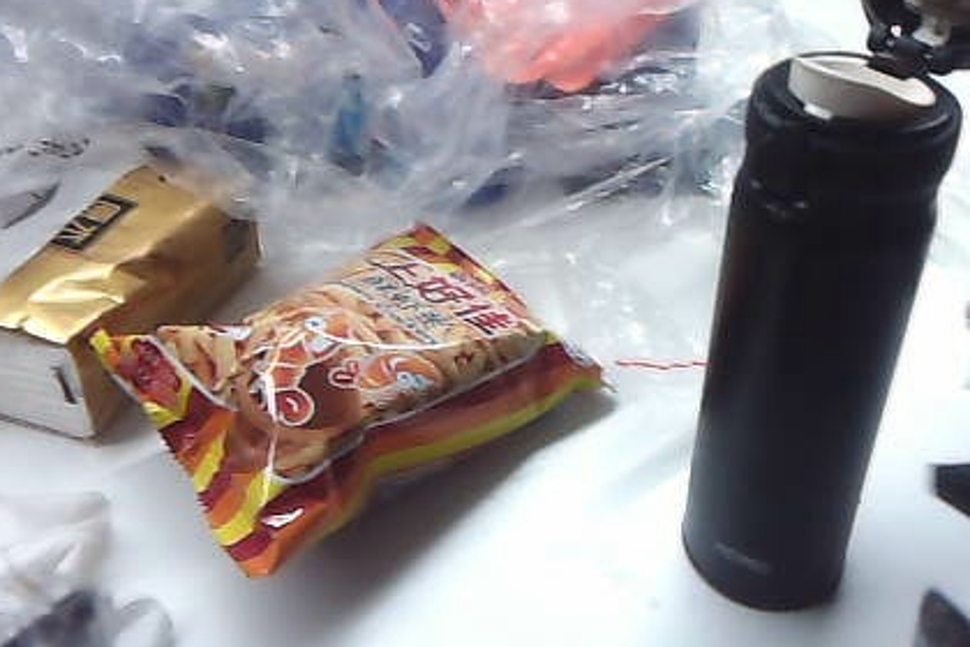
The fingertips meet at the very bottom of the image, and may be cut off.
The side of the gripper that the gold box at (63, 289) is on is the left.
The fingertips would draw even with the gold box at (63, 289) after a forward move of 30cm.
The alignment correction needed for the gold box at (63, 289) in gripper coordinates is 22cm to the left and 16cm down.
